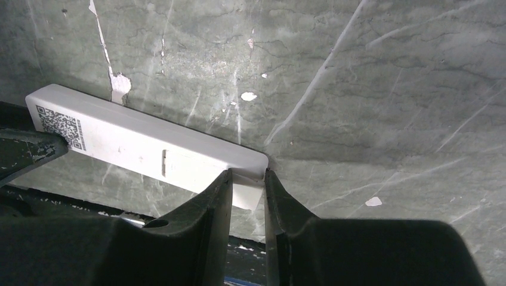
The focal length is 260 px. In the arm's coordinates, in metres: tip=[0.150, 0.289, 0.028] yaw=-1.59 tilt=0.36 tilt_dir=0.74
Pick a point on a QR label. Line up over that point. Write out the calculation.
QR label: at (60, 124)
Spot straight below the gripper: (251, 164)
Error right in the picture ≈ -0.116 m
Error up in the picture ≈ 0.020 m
Picture right, in the arm's axes = (cos(yaw), sin(yaw)) = (cos(-1.59), sin(-1.59)) = (-0.019, -1.000)
Picture up, in the arm's axes = (-sin(yaw), cos(yaw)) = (1.000, -0.019)
Move = error right × picture right + error up × picture up = -0.116 × (-0.019, -1.000) + 0.020 × (1.000, -0.019) = (0.022, 0.116) m
Goal = tip + move = (0.150, 0.289) + (0.022, 0.116) = (0.172, 0.405) m
Length of the move = √(0.022² + 0.116²) = 0.118 m
Lined up before moving (within 0.02 m)? 0.118 ≥ 0.02, so no
